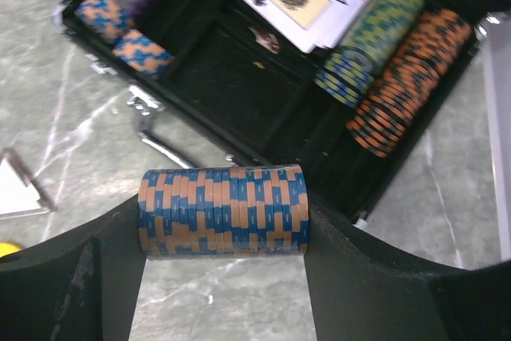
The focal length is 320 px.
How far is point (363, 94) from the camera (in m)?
0.264
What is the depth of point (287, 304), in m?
0.280
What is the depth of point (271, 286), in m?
0.281
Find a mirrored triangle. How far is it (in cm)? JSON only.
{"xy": [13, 198], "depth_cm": 27.7}
